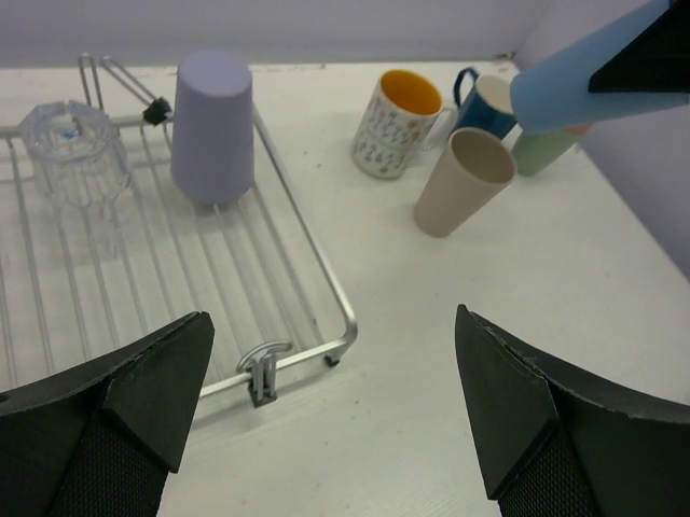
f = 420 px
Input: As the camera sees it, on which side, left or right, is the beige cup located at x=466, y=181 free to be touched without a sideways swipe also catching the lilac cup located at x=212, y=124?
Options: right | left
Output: right
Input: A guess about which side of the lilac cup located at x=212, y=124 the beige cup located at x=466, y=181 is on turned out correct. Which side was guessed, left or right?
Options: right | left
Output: right
